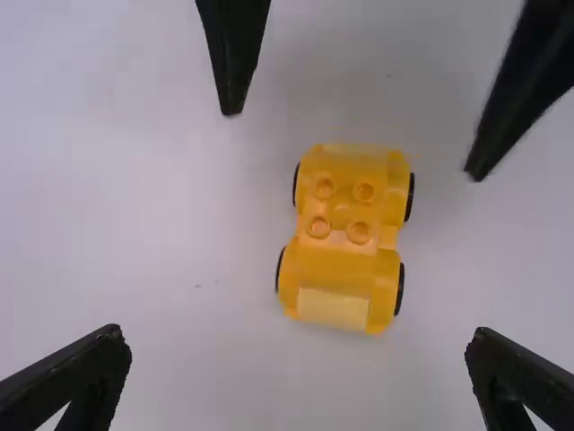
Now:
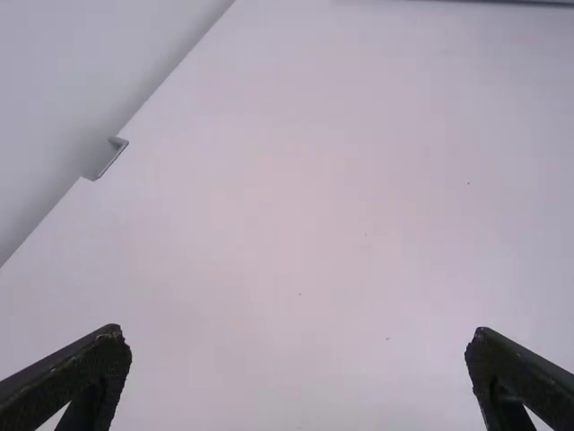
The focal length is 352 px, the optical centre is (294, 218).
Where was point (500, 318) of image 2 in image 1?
[460, 251]
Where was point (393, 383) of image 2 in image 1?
[344, 372]
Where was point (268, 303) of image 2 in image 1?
[160, 306]
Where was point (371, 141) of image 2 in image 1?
hidden
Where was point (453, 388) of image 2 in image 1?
[418, 357]
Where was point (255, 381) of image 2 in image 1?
[167, 417]
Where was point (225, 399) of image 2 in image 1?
out of view
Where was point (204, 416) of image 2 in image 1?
out of view
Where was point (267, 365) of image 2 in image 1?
[178, 391]
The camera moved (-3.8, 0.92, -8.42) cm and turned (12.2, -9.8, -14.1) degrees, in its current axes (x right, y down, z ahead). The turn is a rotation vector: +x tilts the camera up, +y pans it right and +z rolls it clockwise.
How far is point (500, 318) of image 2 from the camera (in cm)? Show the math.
Same point in image 1: (460, 251)
Lens distortion: small
With the camera's turn undone = (460, 251) rotated by (-12.2, 9.8, 14.1) degrees = (528, 392)
Shift in y = 392 - 318 = 74 px
Pixels from centre = 392 - 218 = 174 px
Depth = (focal length * move down - pixels from centre * move ahead) / shift = (352 * 0.92 - 174 * (-8.42)) / 74 = (323.84 - (-1465.08)) / 74 = 1788.92 / 74 = 24.2 cm
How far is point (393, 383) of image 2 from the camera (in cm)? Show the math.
Same point in image 1: (344, 372)
Lens distortion: small
With the camera's turn undone = (344, 372) rotated by (-12.2, 9.8, 14.1) degrees = (362, 496)
Shift in y = 496 - 383 = 113 px
Pixels from centre = 496 - 218 = 278 px
Depth = (focal length * move down - pixels from centre * move ahead) / shift = (352 * 0.92 - 278 * (-8.42)) / 113 = (323.84 - (-2340.76)) / 113 = 2664.6 / 113 = 23.6 cm
